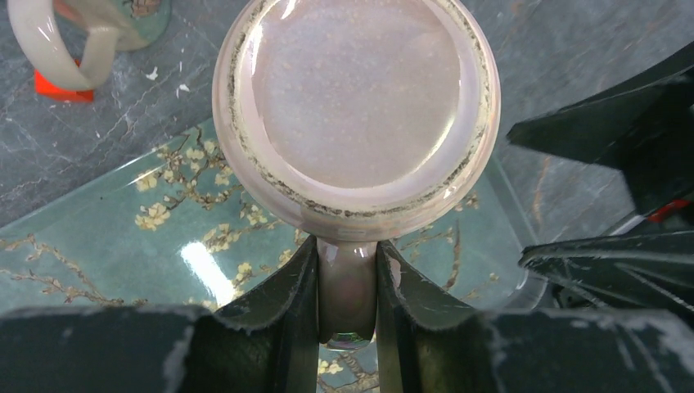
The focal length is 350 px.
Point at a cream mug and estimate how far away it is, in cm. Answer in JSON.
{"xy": [358, 100], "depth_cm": 10.3}
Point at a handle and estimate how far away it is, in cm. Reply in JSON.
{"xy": [32, 18], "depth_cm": 16.0}
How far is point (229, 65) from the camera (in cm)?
10.2
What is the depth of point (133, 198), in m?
0.278
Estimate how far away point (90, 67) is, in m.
0.211
